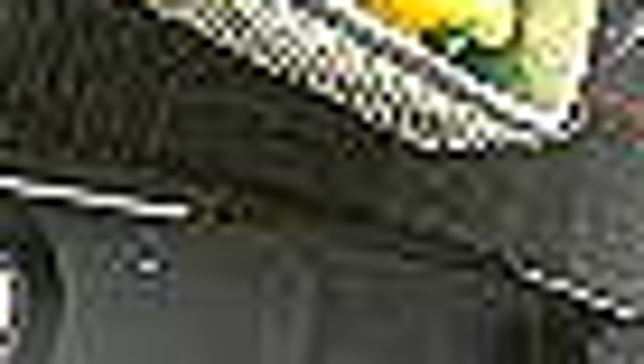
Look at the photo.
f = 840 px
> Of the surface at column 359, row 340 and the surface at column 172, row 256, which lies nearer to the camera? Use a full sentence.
When the surface at column 359, row 340 and the surface at column 172, row 256 are compared by distance to the camera, the closer is the surface at column 172, row 256.
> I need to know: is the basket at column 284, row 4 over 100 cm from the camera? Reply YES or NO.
NO.
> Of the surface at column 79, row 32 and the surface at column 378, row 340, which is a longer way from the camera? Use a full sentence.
Of the surface at column 79, row 32 and the surface at column 378, row 340, the one farther from the camera is the surface at column 79, row 32.
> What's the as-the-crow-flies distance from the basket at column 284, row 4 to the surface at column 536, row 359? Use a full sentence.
From the basket at column 284, row 4 to the surface at column 536, row 359 it is 28.4 cm.
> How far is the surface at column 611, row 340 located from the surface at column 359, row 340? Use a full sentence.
The real-world distance between the surface at column 611, row 340 and the surface at column 359, row 340 is approximately 16.8 cm.
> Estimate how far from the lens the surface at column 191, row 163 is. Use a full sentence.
The surface at column 191, row 163 has a depth from the camera of 68.2 cm.
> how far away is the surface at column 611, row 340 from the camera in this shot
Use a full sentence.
The distance between the lens and the surface at column 611, row 340 is 52.7 cm.
